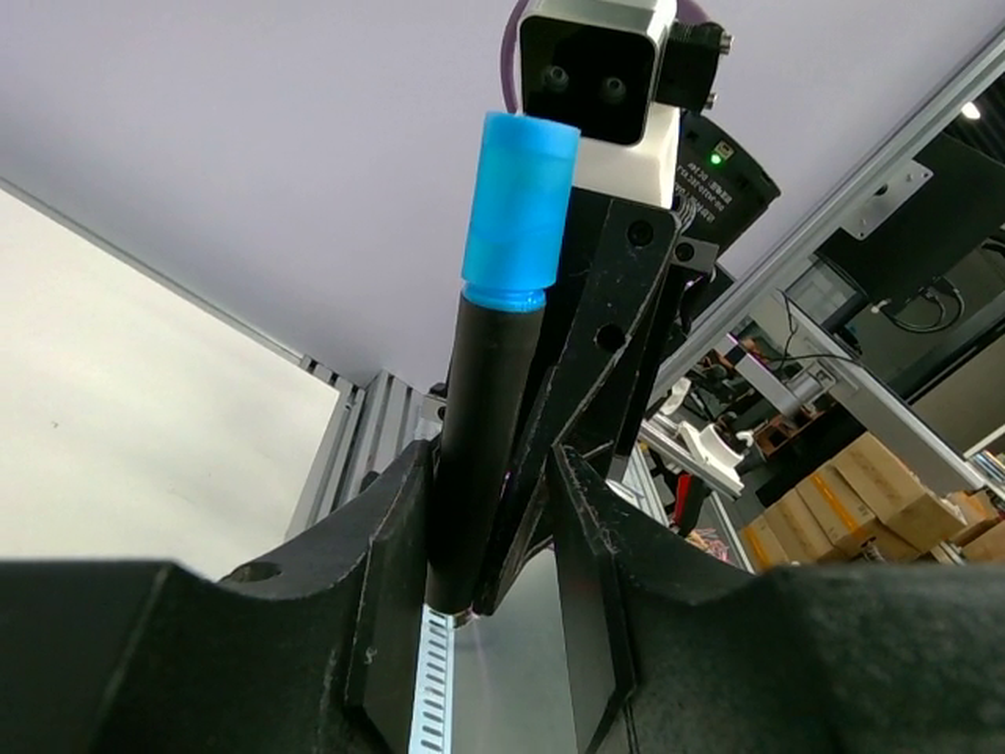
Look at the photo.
Q1. Report the longest visible dimension of the blue cap. (Unit: cm)
A1. 3.5 cm

